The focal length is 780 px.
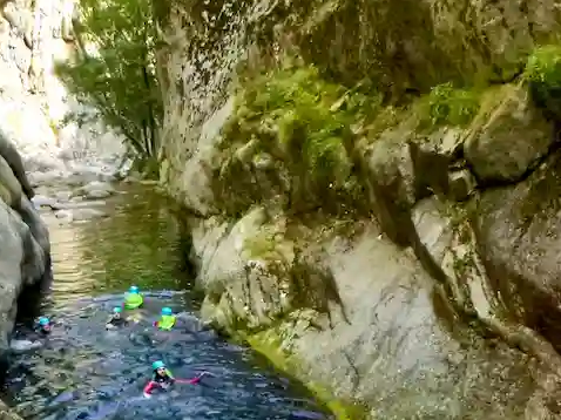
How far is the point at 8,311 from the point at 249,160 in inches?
202

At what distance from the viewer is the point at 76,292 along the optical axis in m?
18.4

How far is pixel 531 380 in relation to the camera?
7859 millimetres

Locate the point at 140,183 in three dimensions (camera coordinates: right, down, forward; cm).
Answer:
(-742, -139, 4086)

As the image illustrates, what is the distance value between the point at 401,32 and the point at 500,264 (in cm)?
402

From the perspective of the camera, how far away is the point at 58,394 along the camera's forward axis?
1168cm

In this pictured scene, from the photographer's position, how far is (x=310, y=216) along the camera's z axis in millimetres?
13106

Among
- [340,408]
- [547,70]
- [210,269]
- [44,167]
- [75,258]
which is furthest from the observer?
[44,167]

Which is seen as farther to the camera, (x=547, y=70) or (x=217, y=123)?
(x=217, y=123)

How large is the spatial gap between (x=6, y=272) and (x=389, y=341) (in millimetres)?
7103

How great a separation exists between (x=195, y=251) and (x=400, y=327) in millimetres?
9107

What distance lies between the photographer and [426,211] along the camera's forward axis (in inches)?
388

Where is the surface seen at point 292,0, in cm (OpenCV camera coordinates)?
(20, -383, 1456)

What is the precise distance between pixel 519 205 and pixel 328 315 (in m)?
4.09

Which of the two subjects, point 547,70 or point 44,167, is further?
point 44,167

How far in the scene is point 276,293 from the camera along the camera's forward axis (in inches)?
512

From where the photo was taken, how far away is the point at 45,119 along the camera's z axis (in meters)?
52.2

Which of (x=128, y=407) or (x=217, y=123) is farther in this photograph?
(x=217, y=123)

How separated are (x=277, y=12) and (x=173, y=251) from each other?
9.86 meters

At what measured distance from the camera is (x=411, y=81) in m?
11.0

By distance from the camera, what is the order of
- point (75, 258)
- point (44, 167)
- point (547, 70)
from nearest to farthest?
point (547, 70) < point (75, 258) < point (44, 167)

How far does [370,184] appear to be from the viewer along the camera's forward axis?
11.2 metres

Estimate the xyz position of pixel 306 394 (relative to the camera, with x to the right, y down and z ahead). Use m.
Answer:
(0.37, 2.62, 11.02)
